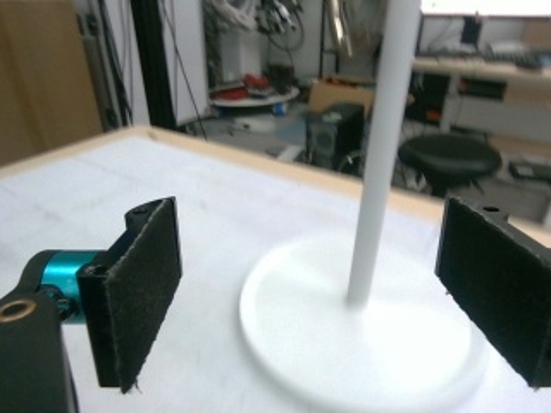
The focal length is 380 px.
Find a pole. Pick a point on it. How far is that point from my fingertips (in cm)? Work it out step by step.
Where the fingertips would meet: pixel (299, 227), depth ≈ 11.2 cm
Pole: pixel (379, 155), depth ≈ 25.7 cm
Ahead = object depth − fingertip depth = 25.7 − 11.2 = 14.5 cm
Right of the fingertips ≈ 6.6 cm
Down from the fingertips ≈ -4.1 cm
Total distance = √(ahead² + right² + down²) = √(14.5² + 6.6² + (-4.1)²) = 16.5 cm
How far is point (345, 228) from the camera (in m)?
0.45
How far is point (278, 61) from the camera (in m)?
3.60
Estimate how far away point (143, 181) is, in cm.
56.7
